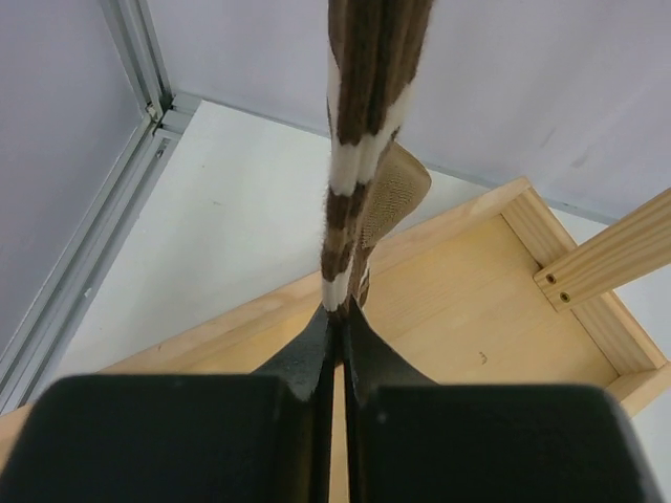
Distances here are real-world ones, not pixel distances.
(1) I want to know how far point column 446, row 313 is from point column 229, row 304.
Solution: 8.3 inches.
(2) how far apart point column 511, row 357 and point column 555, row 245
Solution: 4.8 inches.
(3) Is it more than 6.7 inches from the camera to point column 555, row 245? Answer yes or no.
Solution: Yes.
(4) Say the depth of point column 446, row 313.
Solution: 16.0 inches.
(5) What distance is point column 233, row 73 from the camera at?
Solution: 17.8 inches.
